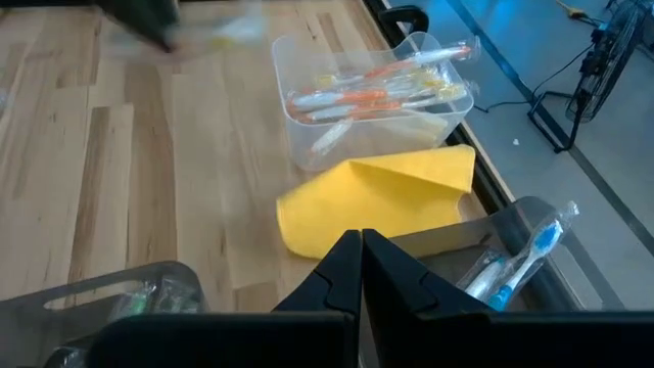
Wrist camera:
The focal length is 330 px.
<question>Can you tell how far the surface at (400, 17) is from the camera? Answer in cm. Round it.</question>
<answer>52 centimetres</answer>
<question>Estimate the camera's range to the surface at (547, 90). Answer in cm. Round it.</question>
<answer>195 centimetres</answer>
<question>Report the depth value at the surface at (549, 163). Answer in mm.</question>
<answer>1657 millimetres</answer>
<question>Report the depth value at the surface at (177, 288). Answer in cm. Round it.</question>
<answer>22 centimetres</answer>
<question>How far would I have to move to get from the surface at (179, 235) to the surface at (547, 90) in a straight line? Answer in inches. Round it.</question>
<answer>89 inches</answer>
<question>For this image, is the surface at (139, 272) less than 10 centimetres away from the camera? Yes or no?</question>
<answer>no</answer>
